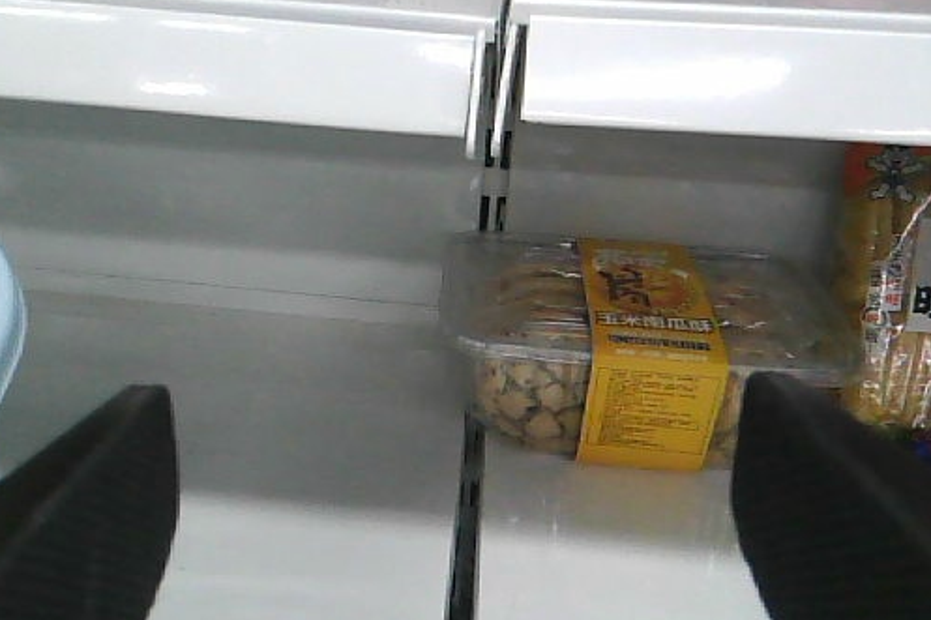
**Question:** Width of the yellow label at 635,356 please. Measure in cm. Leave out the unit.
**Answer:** 7.3

